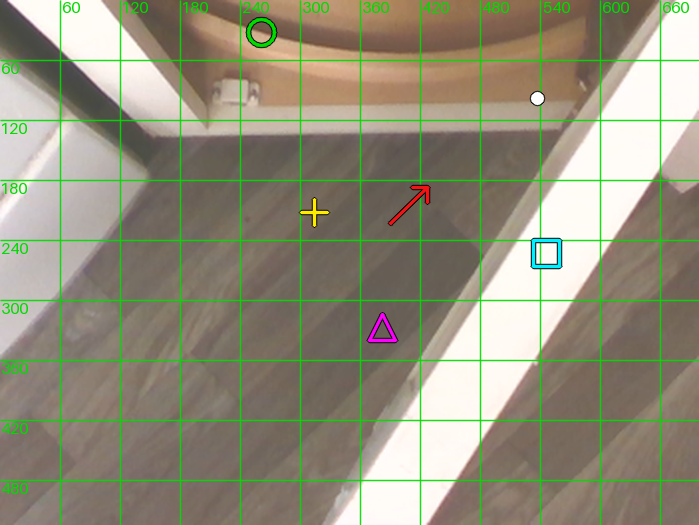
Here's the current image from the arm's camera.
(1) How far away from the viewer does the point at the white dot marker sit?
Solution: Approximately 41.7 inches
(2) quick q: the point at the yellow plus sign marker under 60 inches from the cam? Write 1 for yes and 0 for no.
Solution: 1
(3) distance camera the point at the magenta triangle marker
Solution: Approximately 43.5 inches
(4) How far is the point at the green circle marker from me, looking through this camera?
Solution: Approximately 38.0 inches
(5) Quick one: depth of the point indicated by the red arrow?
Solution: Approximately 43.8 inches
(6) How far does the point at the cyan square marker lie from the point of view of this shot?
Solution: Approximately 11.7 inches
